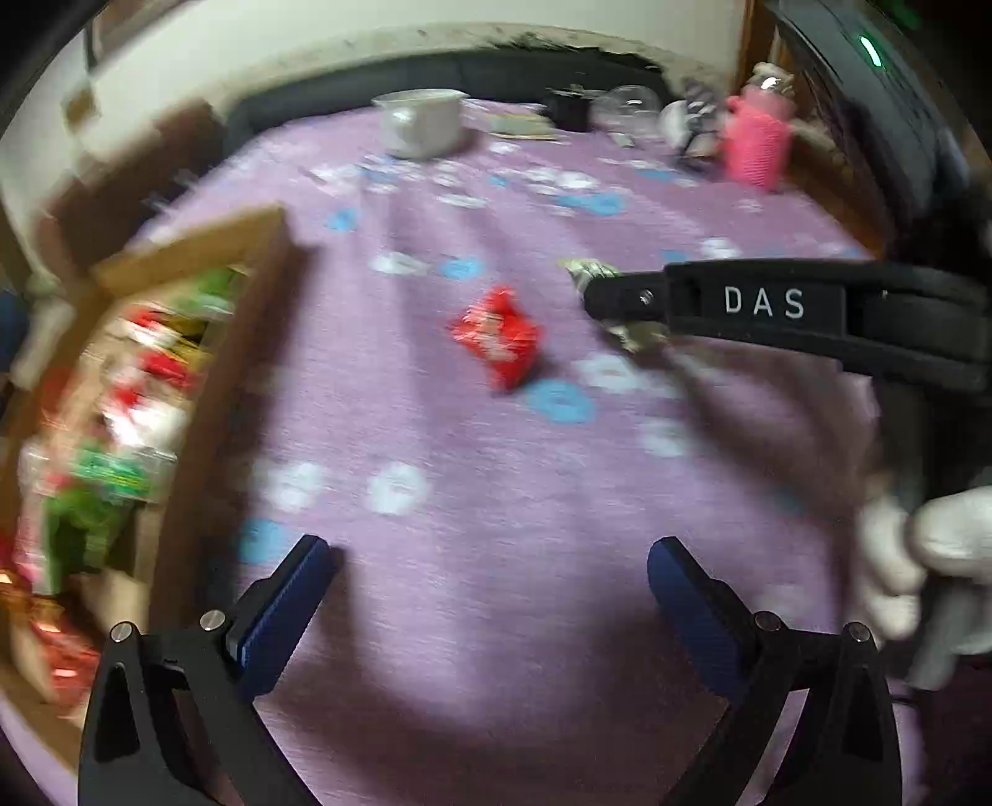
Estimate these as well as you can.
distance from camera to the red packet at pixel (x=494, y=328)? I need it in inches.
5.6
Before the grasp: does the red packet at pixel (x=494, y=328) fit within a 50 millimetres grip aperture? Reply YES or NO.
YES
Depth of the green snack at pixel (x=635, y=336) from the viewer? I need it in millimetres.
149
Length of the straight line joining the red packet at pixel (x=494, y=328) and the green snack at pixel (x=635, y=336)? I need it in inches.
2.4
